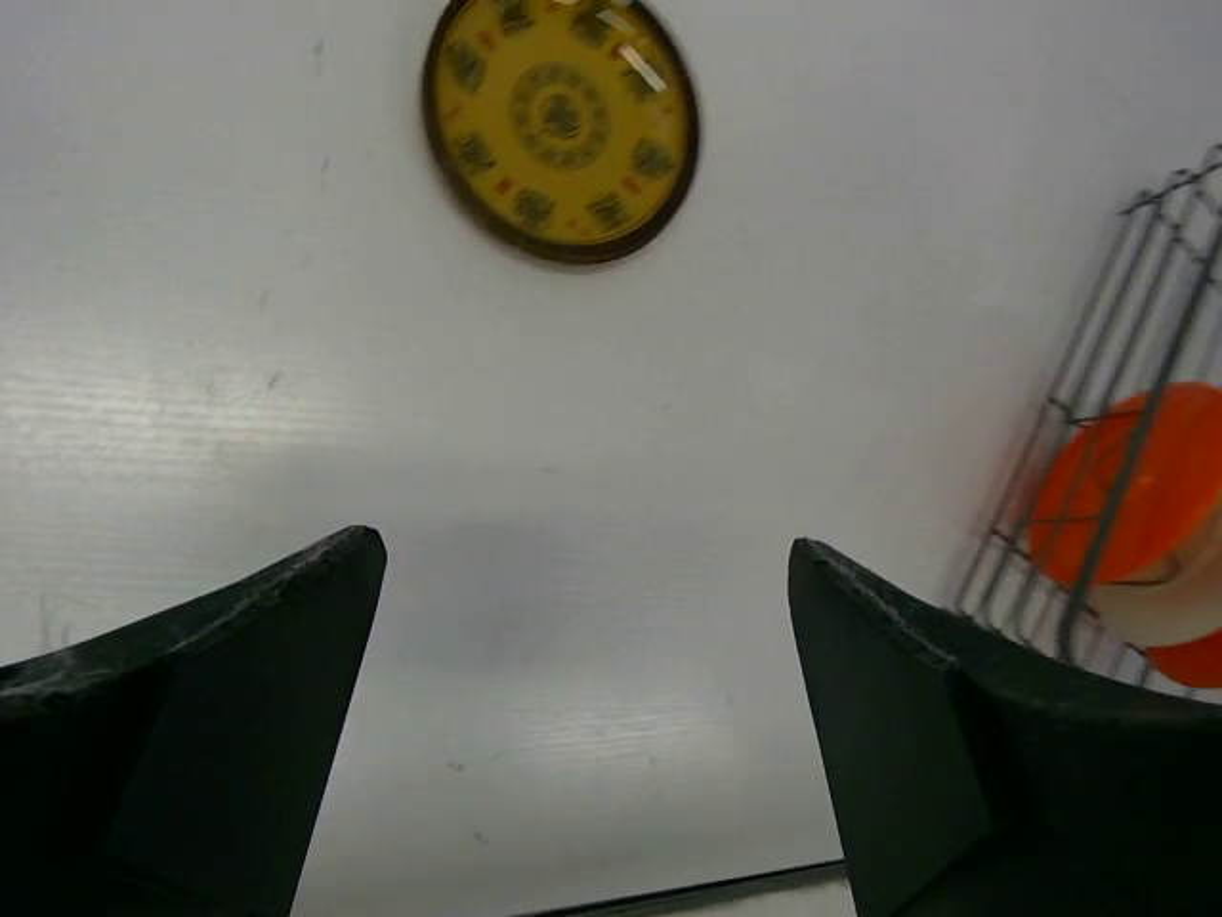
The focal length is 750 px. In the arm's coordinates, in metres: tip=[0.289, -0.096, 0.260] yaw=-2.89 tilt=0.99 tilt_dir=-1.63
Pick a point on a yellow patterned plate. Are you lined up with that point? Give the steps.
Yellow patterned plate: at (562, 119)
Going straight down, the gripper lands at: (393, 517)
Offset right in the image ≈ 0.079 m
Offset up in the image ≈ 0.209 m
Image right, in the arm's axes = (cos(yaw), sin(yaw)) = (cos(-2.89), sin(-2.89)) = (-0.969, -0.249)
Image up, in the arm's axes = (-sin(yaw), cos(yaw)) = (0.249, -0.969)
Move = offset right · image right + offset up · image up = 0.079 · (-0.969, -0.249) + 0.209 · (0.249, -0.969) = (-0.025, -0.222) m
Goal = tip + move = (0.289, -0.096) + (-0.025, -0.222) = (0.264, -0.318) m
Length of the move = √((-0.025)² + (-0.222)²) = 0.223 m
Lined up (within 0.02 m)? 0.223 ≥ 0.02, so no
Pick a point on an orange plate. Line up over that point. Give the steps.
Orange plate: at (1169, 505)
Going straight down, the gripper lands at: (393, 517)
Offset right in the image ≈ 0.399 m
Offset up in the image ≈ 0.007 m
Image right, in the arm's axes = (cos(yaw), sin(yaw)) = (cos(-2.89), sin(-2.89)) = (-0.969, -0.249)
Image up, in the arm's axes = (-sin(yaw), cos(yaw)) = (0.249, -0.969)
Move = offset right · image right + offset up · image up = 0.399 · (-0.969, -0.249) + 0.007 · (0.249, -0.969) = (-0.385, -0.106) m
Goal = tip + move = (0.289, -0.096) + (-0.385, -0.106) = (-0.096, -0.202) m
Length of the move = √((-0.385)² + (-0.106)²) = 0.399 m
Lined up before the move (within 0.02 m)? 0.399 ≥ 0.02, so no
